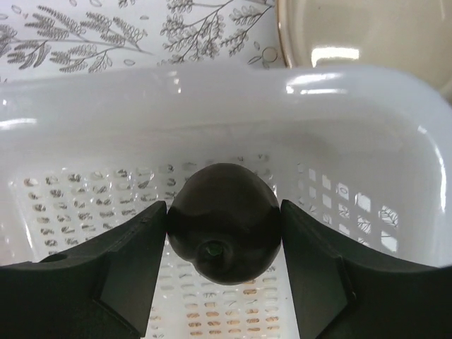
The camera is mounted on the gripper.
Operator: Moving forward 90 millimeters, would the gripper's fingertips stop short of the white perforated basket at (73, 139)? Format: JSON
Robot: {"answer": false}
Operator: From the camera's view, to reach the white perforated basket at (73, 139), which way must the food travel horizontally? Format: JSON
Robot: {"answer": "left"}
Operator: To bring the white perforated basket at (73, 139) over to the food, does the robot need to move it down or up in the image? Format: JSON
Robot: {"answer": "down"}
